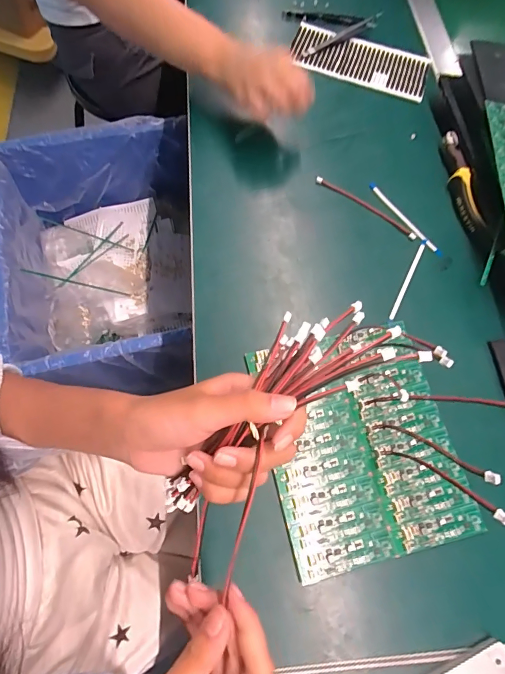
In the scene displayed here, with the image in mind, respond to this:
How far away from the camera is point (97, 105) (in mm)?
782

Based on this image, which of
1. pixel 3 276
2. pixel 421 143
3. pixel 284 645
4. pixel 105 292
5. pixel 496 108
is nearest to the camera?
pixel 284 645

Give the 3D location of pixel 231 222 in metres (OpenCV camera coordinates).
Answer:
(-0.024, -0.130, 0.436)

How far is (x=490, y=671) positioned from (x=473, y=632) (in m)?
0.024

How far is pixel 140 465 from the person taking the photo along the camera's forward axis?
9.85 inches

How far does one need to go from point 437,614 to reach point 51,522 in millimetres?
355

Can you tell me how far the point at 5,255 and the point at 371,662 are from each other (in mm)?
633

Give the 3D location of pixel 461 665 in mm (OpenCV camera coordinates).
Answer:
(158, 249, 306)

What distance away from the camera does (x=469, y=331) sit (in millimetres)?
412

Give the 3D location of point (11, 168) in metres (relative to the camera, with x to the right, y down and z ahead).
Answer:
(-0.405, -0.283, 0.632)

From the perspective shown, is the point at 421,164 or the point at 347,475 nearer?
the point at 347,475

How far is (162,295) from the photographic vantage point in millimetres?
720

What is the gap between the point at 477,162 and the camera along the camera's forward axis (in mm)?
449

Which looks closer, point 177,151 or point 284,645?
point 284,645

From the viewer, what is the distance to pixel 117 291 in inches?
27.02

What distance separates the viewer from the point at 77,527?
39.6 cm

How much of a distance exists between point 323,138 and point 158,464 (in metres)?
0.434

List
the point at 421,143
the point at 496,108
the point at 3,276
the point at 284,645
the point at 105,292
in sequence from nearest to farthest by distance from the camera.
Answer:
1. the point at 284,645
2. the point at 496,108
3. the point at 421,143
4. the point at 3,276
5. the point at 105,292

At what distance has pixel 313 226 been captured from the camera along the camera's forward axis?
0.441 metres

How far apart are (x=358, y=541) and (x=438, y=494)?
83 millimetres

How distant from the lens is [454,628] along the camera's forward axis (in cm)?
32.5

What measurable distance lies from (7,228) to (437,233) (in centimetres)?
59.5

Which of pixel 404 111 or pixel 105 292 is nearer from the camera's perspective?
pixel 404 111
